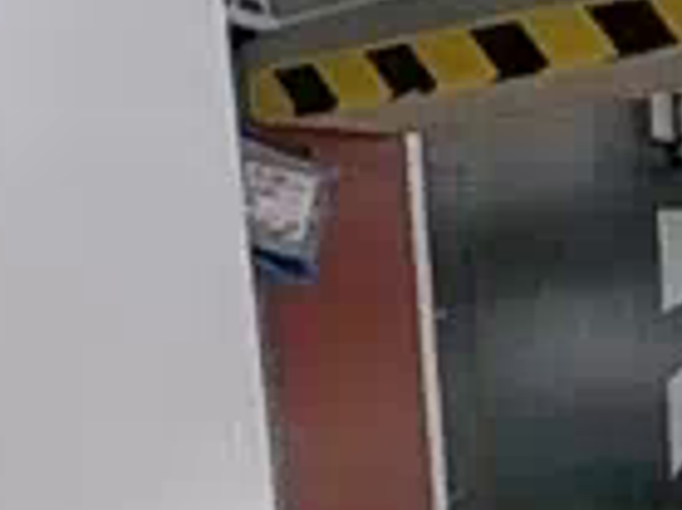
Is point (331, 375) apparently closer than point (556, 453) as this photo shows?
Yes

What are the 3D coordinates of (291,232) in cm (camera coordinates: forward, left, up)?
(197.3, 9.6, 3.8)

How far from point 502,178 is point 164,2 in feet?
11.255

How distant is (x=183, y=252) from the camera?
1.149ft

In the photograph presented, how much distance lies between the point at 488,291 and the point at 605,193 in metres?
1.825

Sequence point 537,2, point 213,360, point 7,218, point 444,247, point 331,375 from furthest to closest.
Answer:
1. point 444,247
2. point 331,375
3. point 537,2
4. point 213,360
5. point 7,218

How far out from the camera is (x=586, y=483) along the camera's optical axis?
4514mm

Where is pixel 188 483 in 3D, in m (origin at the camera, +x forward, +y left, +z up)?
(0.343, 0.050, -0.075)

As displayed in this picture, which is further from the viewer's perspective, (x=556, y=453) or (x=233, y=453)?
(x=556, y=453)

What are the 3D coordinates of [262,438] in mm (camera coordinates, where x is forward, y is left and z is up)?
(387, 29, -67)

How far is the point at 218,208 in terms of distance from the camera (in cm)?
37.1

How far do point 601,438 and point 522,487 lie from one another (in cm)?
117.7

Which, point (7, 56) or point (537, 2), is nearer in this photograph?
point (7, 56)

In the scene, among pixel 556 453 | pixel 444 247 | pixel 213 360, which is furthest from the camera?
pixel 556 453

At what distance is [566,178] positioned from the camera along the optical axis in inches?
179.04

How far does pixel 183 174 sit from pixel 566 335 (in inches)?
163.51

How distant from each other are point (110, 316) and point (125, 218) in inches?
1.23

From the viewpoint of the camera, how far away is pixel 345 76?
2.043 meters

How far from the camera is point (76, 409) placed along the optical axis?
29.5 centimetres

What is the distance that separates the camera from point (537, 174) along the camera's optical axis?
4.150 m

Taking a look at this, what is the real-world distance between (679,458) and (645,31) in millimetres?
5100

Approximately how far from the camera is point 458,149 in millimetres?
3371

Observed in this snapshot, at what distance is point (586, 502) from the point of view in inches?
176.93
